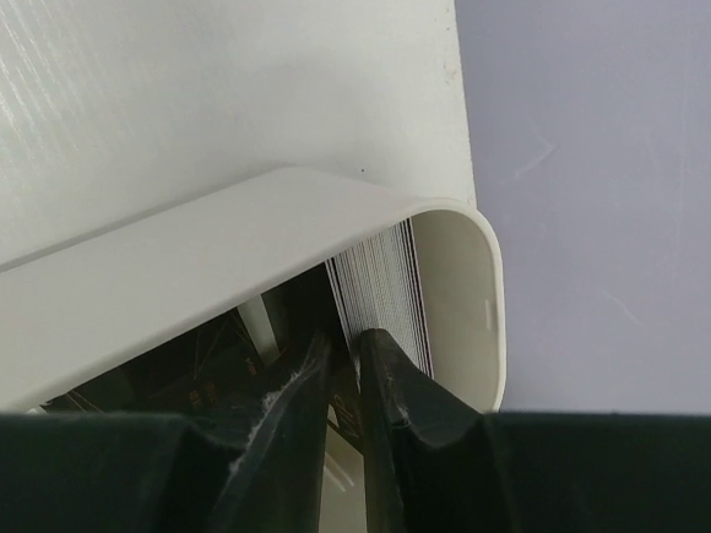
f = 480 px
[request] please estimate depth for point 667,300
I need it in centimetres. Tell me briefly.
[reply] The camera is 26.3 centimetres from point 667,300.
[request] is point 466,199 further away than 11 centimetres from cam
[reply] yes
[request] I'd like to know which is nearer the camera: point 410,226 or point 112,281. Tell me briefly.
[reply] Looks like point 112,281.
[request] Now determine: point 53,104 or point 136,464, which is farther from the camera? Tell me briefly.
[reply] point 53,104
